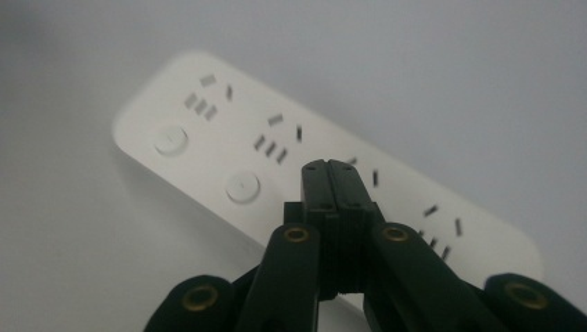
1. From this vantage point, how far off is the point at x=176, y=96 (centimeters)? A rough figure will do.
It's about 15 cm away.
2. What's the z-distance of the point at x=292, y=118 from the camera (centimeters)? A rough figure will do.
That's 15 cm.
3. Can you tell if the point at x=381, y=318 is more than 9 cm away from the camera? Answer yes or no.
No
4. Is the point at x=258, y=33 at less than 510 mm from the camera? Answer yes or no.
Yes
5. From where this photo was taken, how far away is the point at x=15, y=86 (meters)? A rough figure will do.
About 0.19 m.
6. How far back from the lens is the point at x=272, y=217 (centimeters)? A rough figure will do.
I'd estimate 13 cm.
